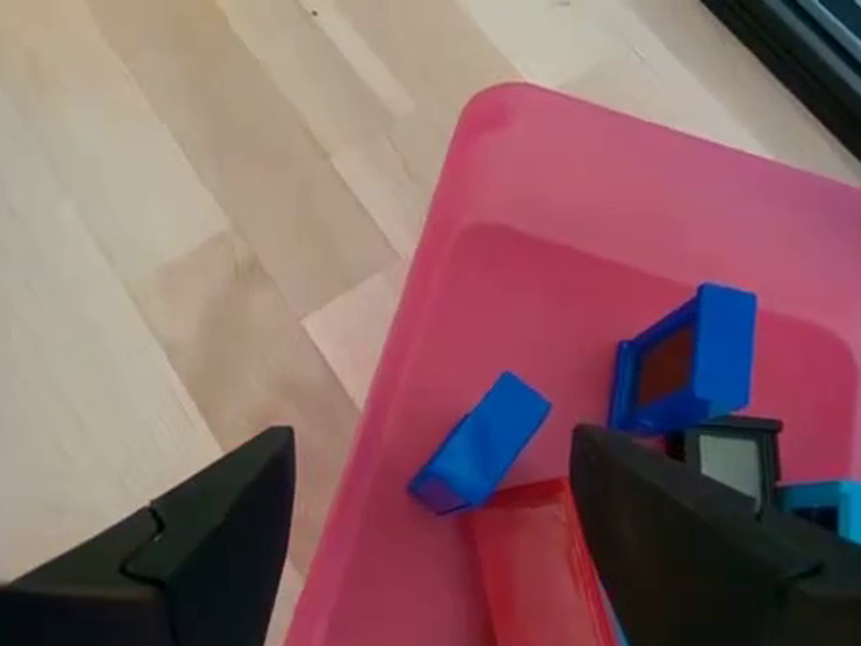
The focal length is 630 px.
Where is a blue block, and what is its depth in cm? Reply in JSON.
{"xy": [481, 441], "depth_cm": 16.3}
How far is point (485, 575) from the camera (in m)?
0.20
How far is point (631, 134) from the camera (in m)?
0.19
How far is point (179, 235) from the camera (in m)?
0.24
